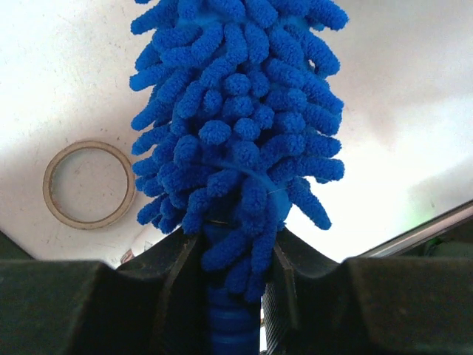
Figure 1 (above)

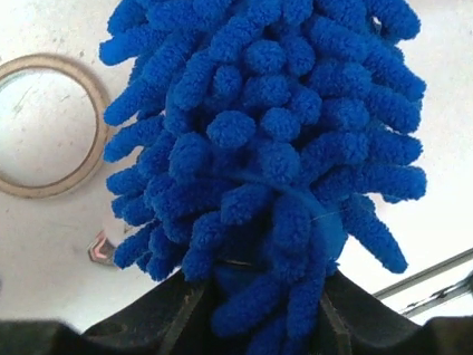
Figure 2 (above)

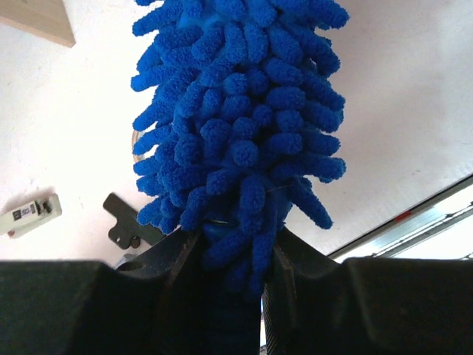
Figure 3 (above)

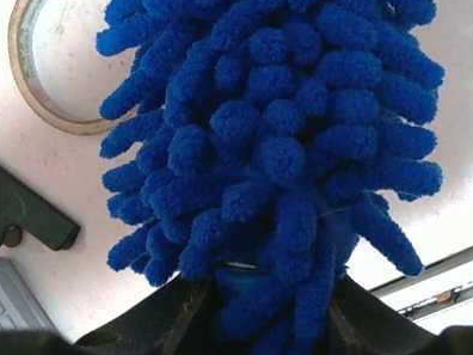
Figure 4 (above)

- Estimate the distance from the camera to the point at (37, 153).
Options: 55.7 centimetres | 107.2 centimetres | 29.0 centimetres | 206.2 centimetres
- 29.0 centimetres
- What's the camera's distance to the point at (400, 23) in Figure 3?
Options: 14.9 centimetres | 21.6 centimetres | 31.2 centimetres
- 21.6 centimetres
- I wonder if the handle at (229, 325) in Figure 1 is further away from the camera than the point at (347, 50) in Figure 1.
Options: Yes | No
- No
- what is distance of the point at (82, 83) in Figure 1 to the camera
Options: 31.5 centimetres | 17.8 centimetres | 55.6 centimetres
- 31.5 centimetres
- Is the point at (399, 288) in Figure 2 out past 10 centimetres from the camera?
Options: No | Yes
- Yes
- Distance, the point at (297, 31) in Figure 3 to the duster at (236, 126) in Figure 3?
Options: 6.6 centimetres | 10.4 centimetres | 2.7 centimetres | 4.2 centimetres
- 4.2 centimetres
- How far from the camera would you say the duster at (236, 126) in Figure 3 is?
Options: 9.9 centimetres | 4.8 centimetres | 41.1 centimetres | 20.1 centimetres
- 9.9 centimetres
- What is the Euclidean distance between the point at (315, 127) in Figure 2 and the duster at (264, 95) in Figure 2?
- 1.4 centimetres
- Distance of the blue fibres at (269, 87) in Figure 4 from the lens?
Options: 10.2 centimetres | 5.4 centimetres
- 10.2 centimetres
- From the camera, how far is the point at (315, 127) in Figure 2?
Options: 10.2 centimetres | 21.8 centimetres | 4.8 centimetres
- 10.2 centimetres
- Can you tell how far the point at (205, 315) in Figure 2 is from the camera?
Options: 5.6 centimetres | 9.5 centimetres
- 9.5 centimetres
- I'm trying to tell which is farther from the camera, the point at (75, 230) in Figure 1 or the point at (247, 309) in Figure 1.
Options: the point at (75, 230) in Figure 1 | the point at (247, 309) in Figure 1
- the point at (75, 230) in Figure 1
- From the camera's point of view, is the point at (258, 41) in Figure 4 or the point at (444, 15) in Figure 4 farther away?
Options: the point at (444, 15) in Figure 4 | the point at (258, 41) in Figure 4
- the point at (444, 15) in Figure 4
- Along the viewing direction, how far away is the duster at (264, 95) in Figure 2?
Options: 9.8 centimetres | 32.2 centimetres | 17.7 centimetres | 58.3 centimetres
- 9.8 centimetres
